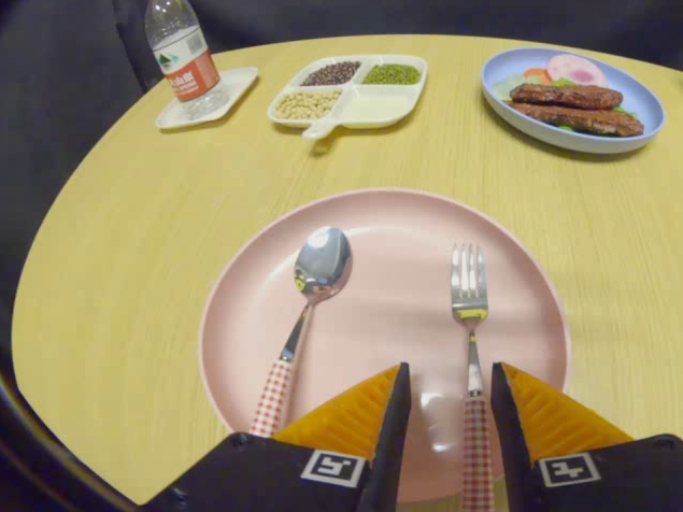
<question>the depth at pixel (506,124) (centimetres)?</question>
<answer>28.1cm</answer>
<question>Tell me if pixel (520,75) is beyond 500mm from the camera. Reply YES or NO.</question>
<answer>NO</answer>
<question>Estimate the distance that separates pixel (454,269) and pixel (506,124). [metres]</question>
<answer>0.193m</answer>
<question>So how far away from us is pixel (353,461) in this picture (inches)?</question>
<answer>3.0in</answer>
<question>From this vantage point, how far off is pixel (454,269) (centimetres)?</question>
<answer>20.3cm</answer>
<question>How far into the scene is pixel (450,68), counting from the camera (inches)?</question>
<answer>14.1in</answer>
